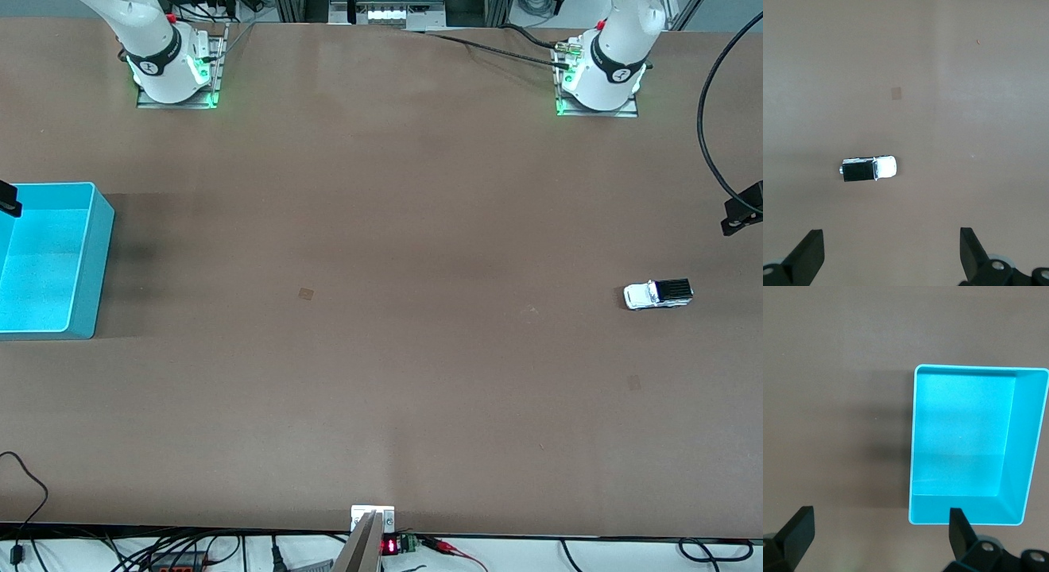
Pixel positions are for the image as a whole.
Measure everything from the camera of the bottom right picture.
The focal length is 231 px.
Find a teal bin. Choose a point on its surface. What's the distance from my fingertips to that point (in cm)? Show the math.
Where the fingertips would meet: at (884, 514), depth: about 16.4 cm
Teal bin: at (1022, 465), depth: about 47.4 cm
Forward = object depth - fingertip depth = 47.4 - 16.4 = 31.0 cm
Right of the fingertips: about 26.6 cm
Down from the fingertips: about 1.3 cm
Straight-line distance = sqrt(forward^2 + right^2 + down^2) = sqrt(31.0^2 + 26.6^2 + 1.3^2) = 40.9 cm
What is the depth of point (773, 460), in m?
0.543
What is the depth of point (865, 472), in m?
0.553
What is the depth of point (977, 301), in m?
0.461
